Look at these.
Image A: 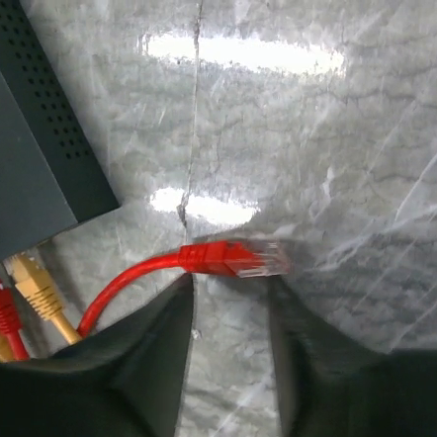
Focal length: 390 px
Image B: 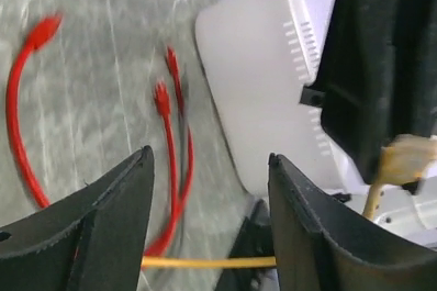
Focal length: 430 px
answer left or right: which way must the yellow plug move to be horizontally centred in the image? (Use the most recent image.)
Left.
